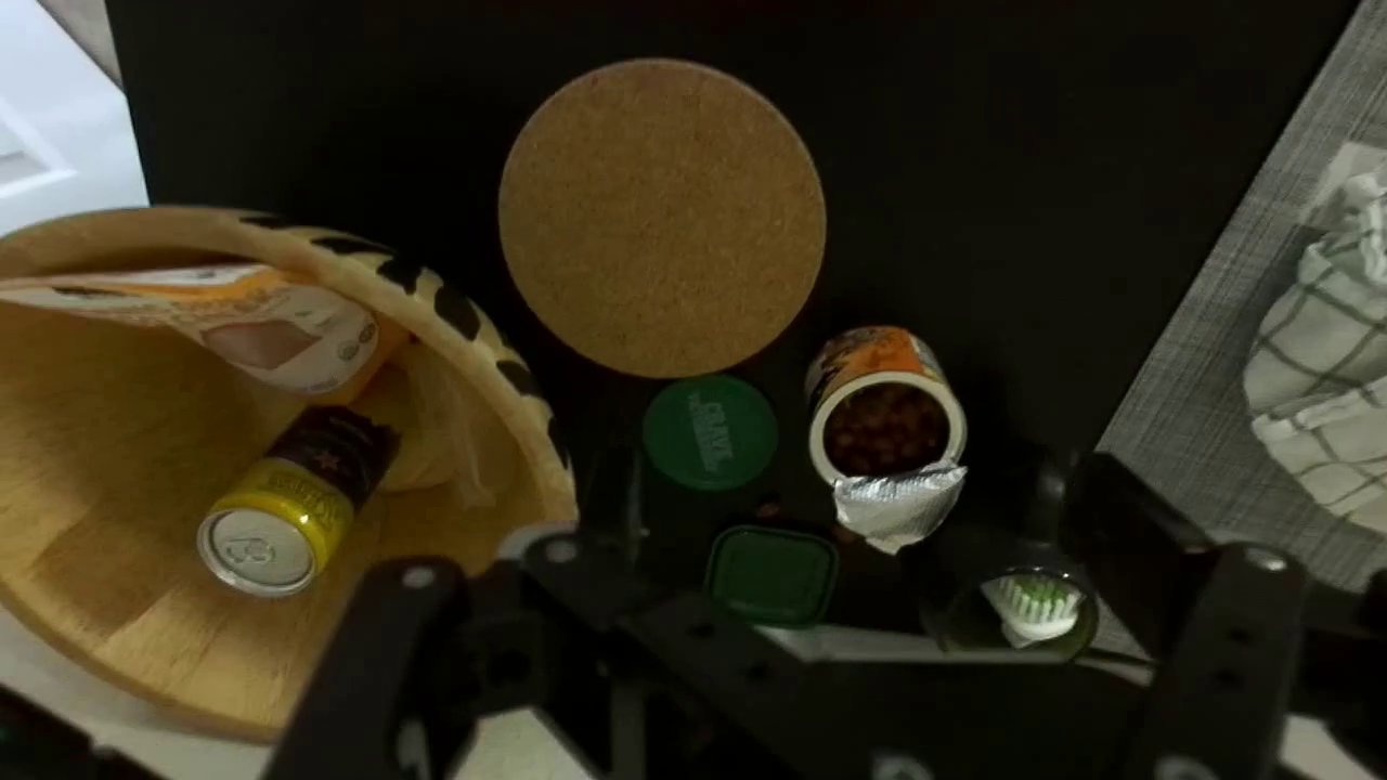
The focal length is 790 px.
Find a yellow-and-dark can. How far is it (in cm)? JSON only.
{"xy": [298, 499], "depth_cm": 37.5}
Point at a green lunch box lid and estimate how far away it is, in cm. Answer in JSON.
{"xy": [773, 575], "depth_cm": 56.7}
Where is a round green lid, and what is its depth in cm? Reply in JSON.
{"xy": [710, 432], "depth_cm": 51.2}
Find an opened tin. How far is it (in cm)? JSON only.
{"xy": [872, 352], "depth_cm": 44.3}
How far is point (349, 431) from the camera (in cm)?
42.2
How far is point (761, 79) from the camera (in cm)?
41.2
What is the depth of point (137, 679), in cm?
43.0
